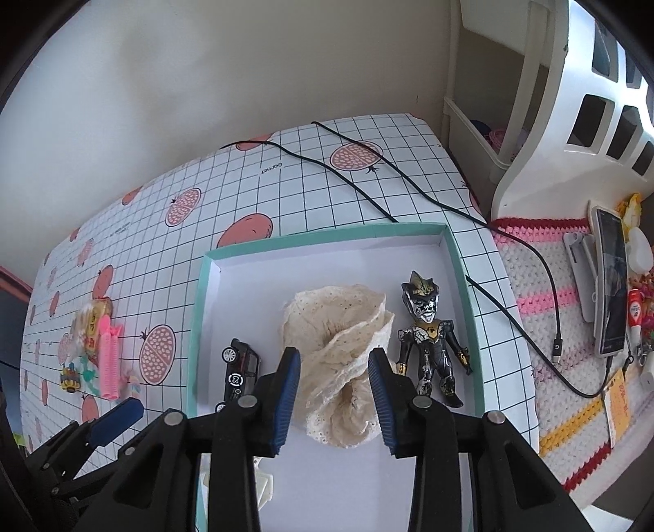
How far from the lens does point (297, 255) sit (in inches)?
9.12

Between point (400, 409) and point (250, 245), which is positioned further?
point (250, 245)

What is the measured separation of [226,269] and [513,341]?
0.935 feet

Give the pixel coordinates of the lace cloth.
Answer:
(341,356)

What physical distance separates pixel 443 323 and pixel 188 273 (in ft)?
0.866

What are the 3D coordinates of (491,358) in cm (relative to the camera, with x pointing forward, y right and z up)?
(17.7, 13.5, -5.9)

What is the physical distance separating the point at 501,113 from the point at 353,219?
0.418m

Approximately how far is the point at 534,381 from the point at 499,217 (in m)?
0.168

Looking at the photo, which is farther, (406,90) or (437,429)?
(406,90)

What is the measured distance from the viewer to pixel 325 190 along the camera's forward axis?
271 millimetres

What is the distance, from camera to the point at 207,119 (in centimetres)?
35.1

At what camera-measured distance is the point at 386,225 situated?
202 mm

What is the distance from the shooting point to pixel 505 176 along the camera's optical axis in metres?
0.182

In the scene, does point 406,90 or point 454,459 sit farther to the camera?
point 406,90

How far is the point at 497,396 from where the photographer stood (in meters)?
0.163

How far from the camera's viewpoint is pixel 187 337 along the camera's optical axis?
0.740 ft

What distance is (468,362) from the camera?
0.160 metres

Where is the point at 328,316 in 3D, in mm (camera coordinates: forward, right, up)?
(182, -3, -20)

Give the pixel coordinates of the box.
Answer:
[455,260]
